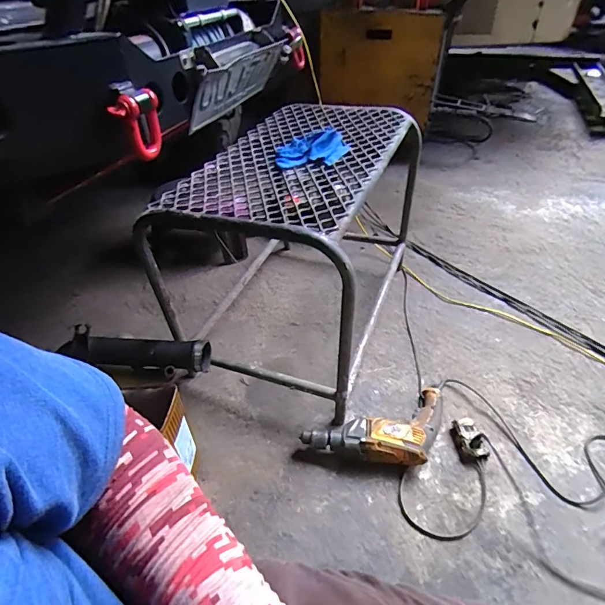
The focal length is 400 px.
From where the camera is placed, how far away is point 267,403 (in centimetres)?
100.4

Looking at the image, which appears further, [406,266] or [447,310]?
[406,266]

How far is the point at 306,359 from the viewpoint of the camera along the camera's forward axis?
1.128 meters

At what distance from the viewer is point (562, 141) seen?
89.77 inches

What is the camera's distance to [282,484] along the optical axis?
33.41 inches

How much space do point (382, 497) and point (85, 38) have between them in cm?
99.5

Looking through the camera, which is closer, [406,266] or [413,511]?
[413,511]

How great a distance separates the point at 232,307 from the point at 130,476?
101.5cm

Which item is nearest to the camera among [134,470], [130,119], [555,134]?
[134,470]

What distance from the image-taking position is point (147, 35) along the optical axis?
2.797ft

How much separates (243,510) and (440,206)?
142.8 centimetres

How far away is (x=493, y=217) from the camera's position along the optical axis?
1661 millimetres

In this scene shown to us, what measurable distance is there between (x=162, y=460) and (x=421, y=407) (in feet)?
2.558

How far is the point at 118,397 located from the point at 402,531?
0.698 metres

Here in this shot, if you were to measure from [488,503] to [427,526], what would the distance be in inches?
5.45

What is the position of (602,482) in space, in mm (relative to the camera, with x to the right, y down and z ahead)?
(620, 372, 828)

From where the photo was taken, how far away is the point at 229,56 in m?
0.873

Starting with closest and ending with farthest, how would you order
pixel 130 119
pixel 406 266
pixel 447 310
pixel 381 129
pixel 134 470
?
1. pixel 134 470
2. pixel 130 119
3. pixel 381 129
4. pixel 447 310
5. pixel 406 266

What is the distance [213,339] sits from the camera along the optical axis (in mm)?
1189

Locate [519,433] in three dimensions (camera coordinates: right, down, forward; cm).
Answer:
(50.1, 30.3, 92.5)

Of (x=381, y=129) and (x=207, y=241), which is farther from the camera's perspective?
(x=207, y=241)

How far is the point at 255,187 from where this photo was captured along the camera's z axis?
804 millimetres

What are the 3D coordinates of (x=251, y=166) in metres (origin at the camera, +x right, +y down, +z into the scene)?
(-0.112, -0.300, 0.886)
